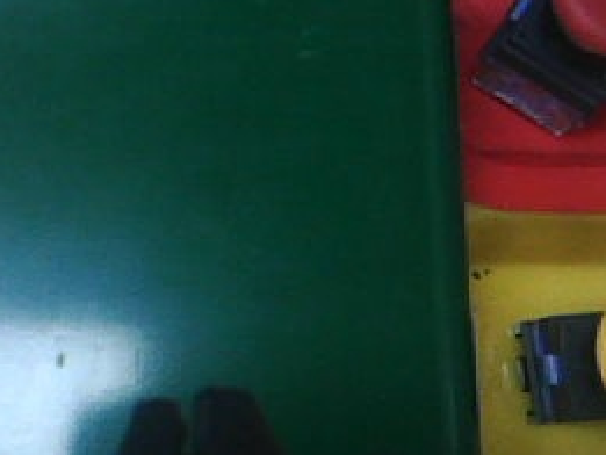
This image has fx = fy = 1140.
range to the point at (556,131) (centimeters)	35
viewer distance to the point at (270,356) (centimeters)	27
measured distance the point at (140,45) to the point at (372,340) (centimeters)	9
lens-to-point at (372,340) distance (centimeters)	28
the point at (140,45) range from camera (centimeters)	28
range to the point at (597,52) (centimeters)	29
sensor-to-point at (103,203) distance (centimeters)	28
